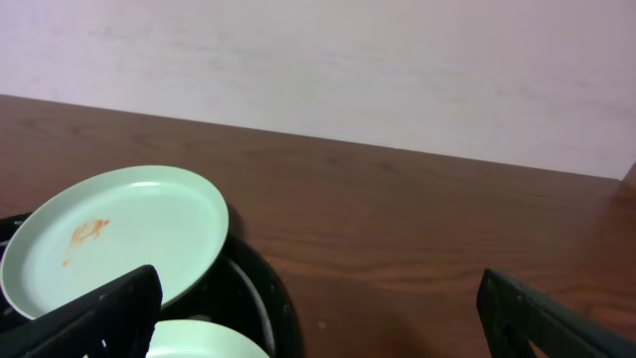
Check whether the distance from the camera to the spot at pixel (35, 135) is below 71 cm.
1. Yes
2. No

1.

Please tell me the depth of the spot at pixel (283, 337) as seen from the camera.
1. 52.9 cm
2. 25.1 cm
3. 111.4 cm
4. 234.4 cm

2.

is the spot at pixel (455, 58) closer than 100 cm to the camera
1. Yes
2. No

1.

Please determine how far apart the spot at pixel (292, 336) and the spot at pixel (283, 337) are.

0.7 cm

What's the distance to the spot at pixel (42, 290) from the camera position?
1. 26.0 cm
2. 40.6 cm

1.

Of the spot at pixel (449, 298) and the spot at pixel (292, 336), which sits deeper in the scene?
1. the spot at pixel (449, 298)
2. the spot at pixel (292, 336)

1.

